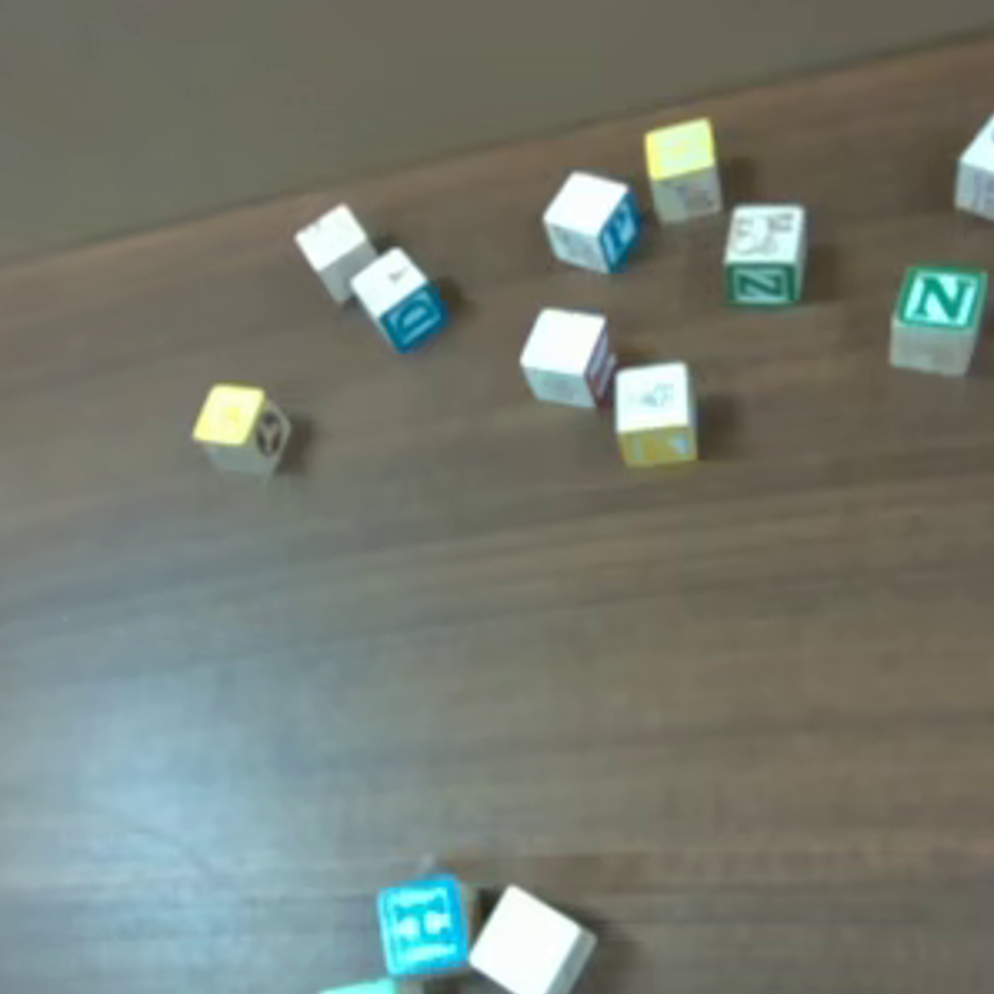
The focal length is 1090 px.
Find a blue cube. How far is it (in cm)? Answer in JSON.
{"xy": [431, 908], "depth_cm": 38.5}
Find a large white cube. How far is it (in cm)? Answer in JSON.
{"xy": [335, 245], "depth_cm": 54.0}
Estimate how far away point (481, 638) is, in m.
0.458
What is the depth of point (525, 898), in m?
0.377
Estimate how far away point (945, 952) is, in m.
0.356
